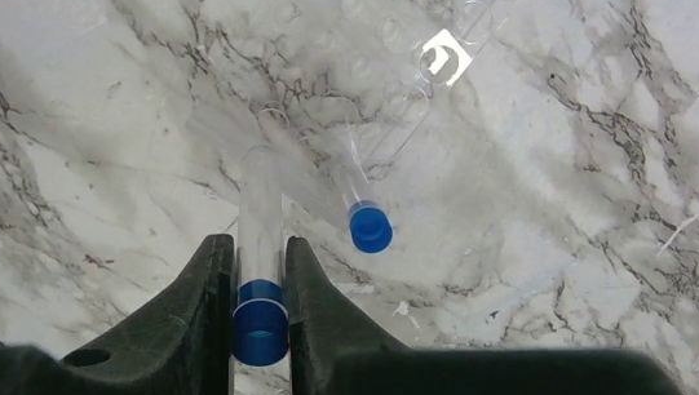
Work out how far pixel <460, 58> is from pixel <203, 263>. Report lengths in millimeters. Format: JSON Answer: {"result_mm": 169}
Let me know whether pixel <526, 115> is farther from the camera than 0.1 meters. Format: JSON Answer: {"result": true}
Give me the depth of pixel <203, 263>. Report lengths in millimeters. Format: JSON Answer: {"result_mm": 117}
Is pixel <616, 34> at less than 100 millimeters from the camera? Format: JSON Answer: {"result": false}
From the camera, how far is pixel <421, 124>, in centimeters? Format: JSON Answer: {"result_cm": 25.6}
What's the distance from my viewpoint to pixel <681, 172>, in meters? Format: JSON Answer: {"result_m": 0.276}
